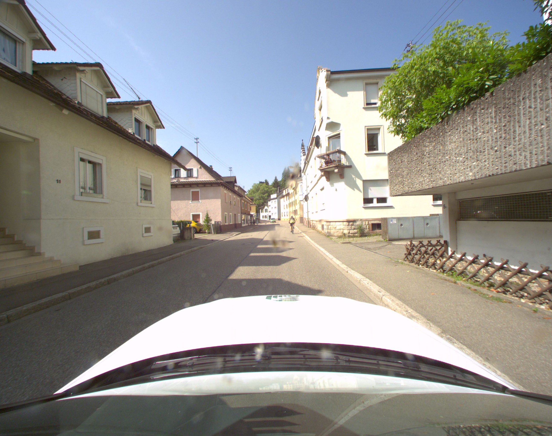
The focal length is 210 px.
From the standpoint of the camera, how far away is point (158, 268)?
725cm

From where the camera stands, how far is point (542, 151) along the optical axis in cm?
263

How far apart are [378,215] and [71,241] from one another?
1524 cm

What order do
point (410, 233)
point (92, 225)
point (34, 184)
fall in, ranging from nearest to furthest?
point (34, 184) < point (92, 225) < point (410, 233)

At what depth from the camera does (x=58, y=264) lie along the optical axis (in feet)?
20.3

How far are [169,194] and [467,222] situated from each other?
14.3 m

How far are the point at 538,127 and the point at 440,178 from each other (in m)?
1.67

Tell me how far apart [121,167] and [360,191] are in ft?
43.8

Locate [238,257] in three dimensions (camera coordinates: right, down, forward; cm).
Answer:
(-164, 159, 814)

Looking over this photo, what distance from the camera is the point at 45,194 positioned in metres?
6.25

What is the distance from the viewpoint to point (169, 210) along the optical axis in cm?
1299

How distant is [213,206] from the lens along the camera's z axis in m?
23.7

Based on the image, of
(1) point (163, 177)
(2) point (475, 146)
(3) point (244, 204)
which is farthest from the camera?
(3) point (244, 204)

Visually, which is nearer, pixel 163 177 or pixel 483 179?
pixel 483 179

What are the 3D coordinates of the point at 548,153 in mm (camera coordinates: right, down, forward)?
(3321, -775, 2553)

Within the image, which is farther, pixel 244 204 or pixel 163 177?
pixel 244 204

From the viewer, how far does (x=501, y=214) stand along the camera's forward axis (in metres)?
4.83

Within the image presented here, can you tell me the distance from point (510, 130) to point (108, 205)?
38.5 ft

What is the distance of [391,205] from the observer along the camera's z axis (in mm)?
13755

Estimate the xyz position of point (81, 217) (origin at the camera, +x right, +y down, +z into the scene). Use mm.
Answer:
(-7023, 42, 7295)

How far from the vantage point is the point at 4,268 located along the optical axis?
5197mm

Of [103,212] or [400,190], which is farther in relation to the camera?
[103,212]

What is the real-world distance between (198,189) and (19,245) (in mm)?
18306
